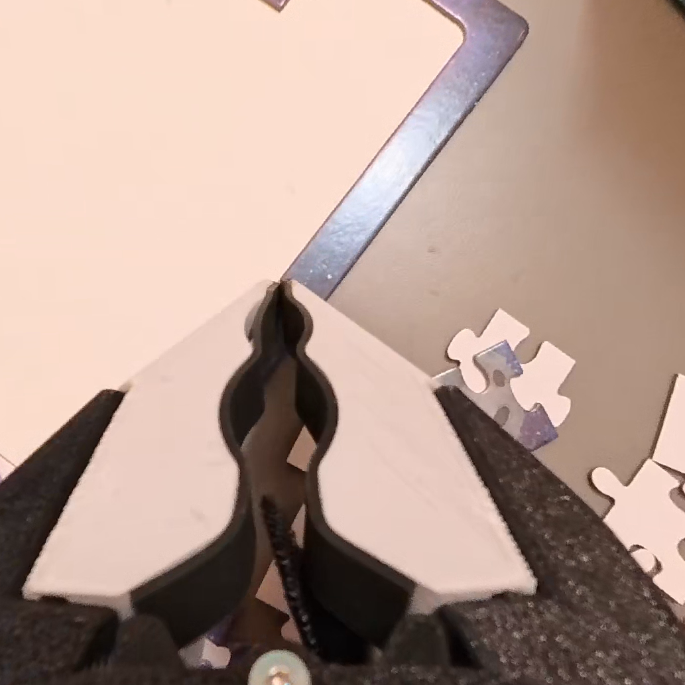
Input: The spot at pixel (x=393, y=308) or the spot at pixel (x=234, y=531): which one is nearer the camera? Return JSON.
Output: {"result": "spot at pixel (x=234, y=531)"}
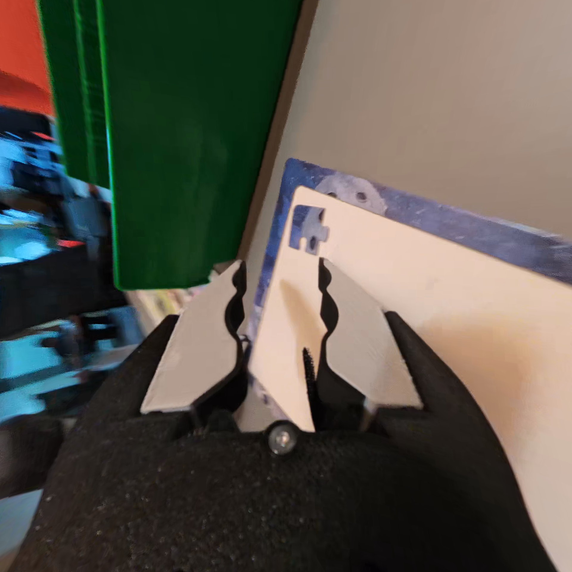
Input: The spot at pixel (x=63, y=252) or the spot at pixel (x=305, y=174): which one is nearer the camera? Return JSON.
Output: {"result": "spot at pixel (x=305, y=174)"}
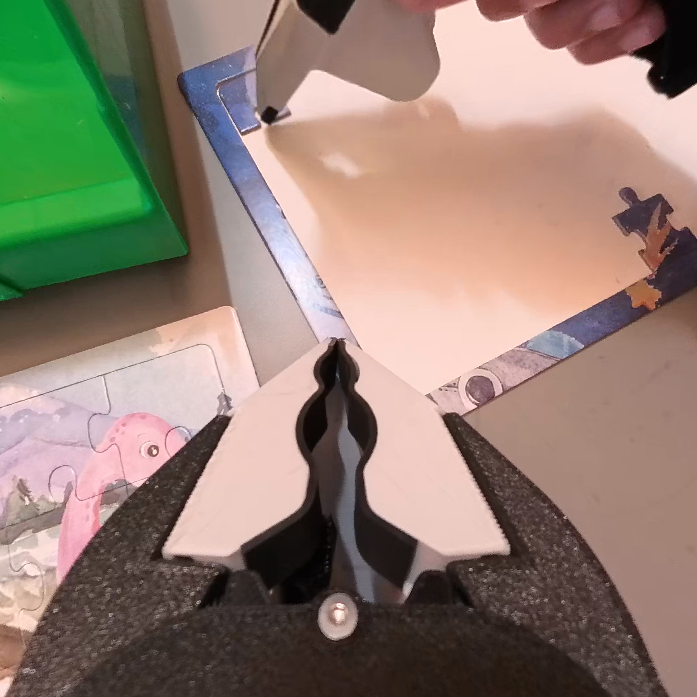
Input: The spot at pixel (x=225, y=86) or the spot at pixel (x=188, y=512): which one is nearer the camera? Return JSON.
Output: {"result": "spot at pixel (x=188, y=512)"}
